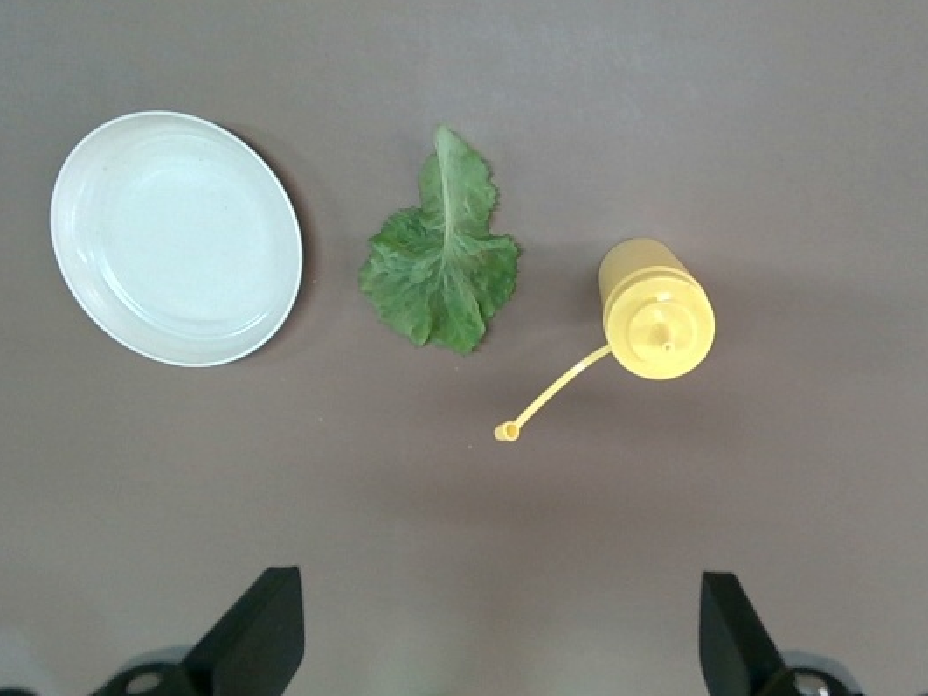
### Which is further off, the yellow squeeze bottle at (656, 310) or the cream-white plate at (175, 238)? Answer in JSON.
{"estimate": "cream-white plate"}

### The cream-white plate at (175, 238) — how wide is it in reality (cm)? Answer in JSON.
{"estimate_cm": 20.3}

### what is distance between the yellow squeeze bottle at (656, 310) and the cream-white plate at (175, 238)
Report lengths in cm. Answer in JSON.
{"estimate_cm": 40.5}

